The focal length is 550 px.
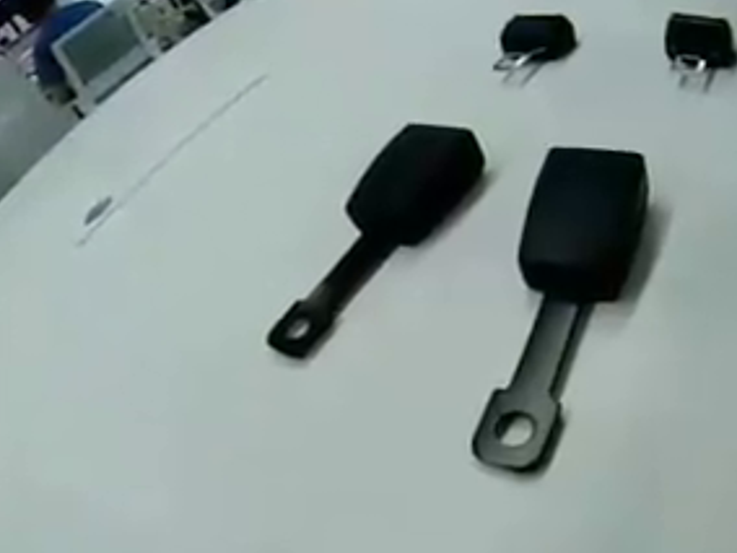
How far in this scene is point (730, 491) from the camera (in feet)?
0.467

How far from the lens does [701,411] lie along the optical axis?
166 millimetres

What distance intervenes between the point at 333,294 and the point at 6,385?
11.46 inches

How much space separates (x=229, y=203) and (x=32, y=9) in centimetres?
489.0

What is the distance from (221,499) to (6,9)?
5.122 m

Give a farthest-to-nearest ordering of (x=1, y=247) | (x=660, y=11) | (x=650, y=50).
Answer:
(x=1, y=247) → (x=660, y=11) → (x=650, y=50)

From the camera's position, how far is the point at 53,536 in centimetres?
23.6

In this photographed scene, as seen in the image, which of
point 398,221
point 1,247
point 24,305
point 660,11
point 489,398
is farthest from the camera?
point 1,247

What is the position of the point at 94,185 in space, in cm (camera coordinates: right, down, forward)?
(-31.3, -11.4, 57.6)

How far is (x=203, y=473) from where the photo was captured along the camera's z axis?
0.754ft

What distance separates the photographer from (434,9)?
1.795ft

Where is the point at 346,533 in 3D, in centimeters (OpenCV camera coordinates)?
(-0.8, 9.4, 18.6)

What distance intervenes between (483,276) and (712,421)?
12.2cm

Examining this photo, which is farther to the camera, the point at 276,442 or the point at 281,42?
the point at 281,42

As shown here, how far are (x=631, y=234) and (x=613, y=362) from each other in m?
0.056

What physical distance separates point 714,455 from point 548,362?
74mm

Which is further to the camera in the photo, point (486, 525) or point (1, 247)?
point (1, 247)

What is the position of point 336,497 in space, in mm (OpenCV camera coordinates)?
(-12, 84, 199)

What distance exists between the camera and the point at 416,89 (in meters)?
0.410

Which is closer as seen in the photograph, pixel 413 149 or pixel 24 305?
pixel 413 149

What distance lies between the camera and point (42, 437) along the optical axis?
0.972 ft

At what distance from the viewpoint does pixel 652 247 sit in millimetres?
224

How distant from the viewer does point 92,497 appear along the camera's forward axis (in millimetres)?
245
